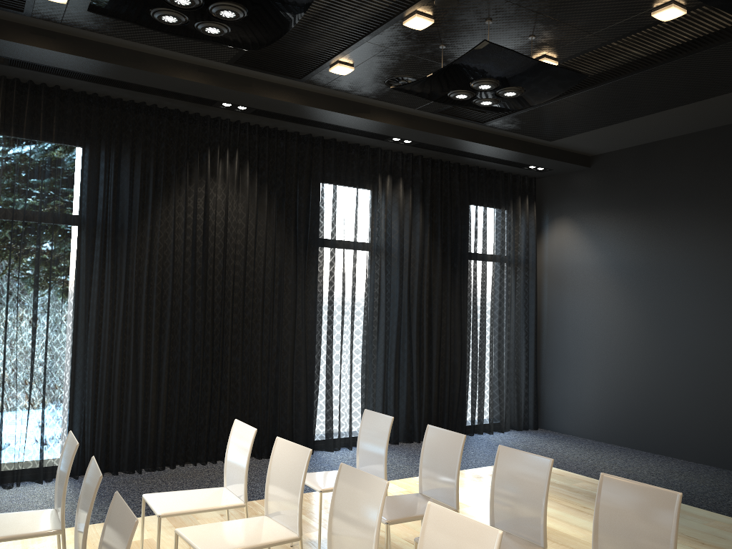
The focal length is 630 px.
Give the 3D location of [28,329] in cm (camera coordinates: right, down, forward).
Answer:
(-287, 47, 540)

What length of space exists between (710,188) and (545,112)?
6.83 feet

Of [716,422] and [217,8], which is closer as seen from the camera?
[217,8]

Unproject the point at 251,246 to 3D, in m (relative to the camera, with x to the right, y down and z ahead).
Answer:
(-1.17, -0.28, 6.53)

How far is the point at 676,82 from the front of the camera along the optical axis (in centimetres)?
566

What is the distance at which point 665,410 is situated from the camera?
7.26 meters

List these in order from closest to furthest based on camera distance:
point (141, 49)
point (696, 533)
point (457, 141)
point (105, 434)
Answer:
point (696, 533) < point (141, 49) < point (105, 434) < point (457, 141)

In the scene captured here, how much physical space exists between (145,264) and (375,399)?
116 inches

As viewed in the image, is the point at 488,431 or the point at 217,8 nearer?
the point at 217,8

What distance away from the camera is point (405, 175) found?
7.65 metres

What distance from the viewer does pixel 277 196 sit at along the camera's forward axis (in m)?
6.78

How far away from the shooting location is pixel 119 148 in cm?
586

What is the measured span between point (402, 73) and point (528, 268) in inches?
154

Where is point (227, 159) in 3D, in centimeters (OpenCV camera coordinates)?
(-140, -117, 641)

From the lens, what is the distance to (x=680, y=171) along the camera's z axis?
7.26 metres

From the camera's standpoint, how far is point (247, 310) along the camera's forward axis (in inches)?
256

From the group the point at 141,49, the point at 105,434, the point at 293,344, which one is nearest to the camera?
the point at 141,49

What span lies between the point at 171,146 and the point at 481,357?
4548 millimetres

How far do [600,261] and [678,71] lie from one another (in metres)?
3.13

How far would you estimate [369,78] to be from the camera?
5751mm

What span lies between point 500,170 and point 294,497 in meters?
6.39

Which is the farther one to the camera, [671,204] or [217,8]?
[671,204]

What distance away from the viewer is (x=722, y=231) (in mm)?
6819
